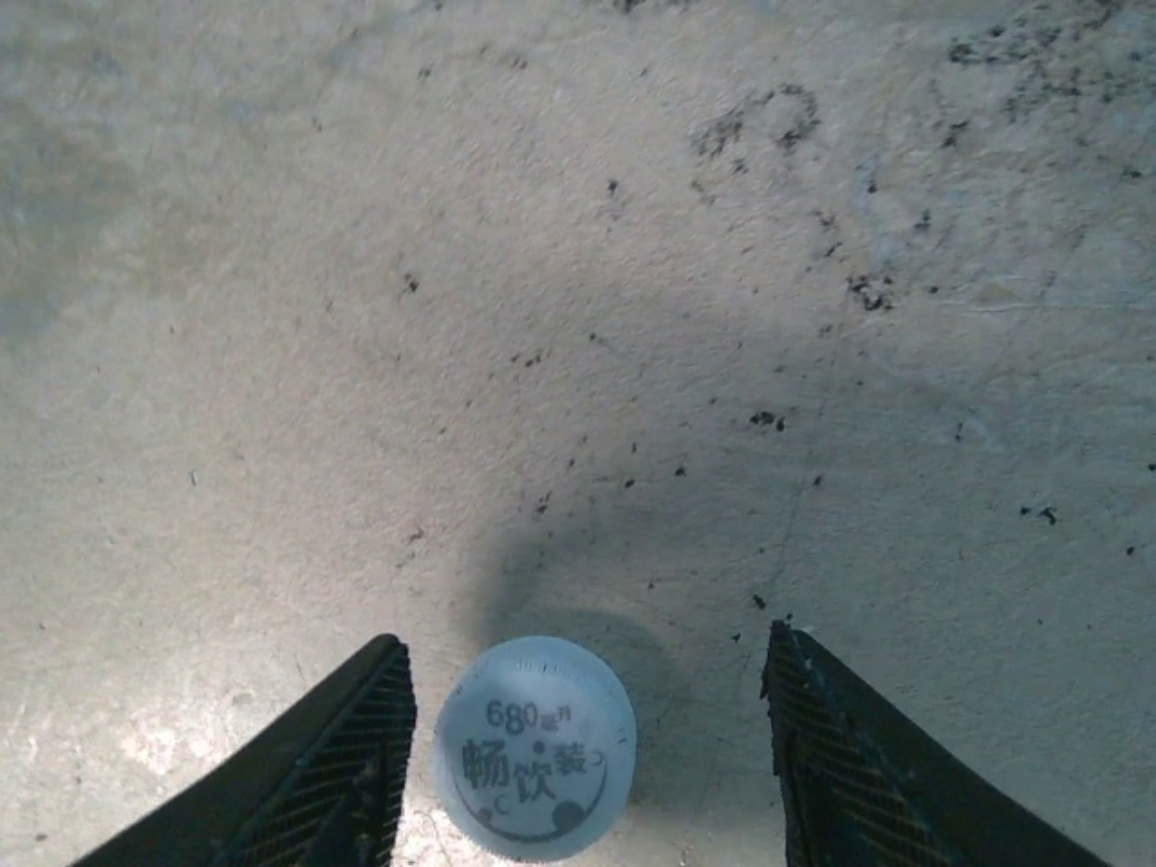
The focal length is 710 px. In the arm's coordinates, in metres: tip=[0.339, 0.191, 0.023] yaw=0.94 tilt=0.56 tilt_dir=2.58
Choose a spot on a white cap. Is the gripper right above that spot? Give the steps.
White cap: pixel (537, 745)
Where the gripper would land: (590, 663)
Offset right in the picture ≈ -0.007 m
Offset up in the picture ≈ -0.010 m
Picture right, in the arm's axes = (cos(yaw), sin(yaw)) = (cos(0.94), sin(0.94)) = (0.590, 0.808)
Picture up, in the arm's axes = (-sin(yaw), cos(yaw)) = (-0.808, 0.590)
Move = offset right · picture right + offset up · picture up = -0.007 · (0.590, 0.808) + (-0.010) · (-0.808, 0.590) = (0.004, -0.012) m
Target = tip + move = (0.339, 0.191) + (0.004, -0.012) = (0.343, 0.179) m
Distance to move = √(0.004² + (-0.012)²) = 0.013 m
Lined up (within 0.02 m)? 0.013 < 0.02, so yes
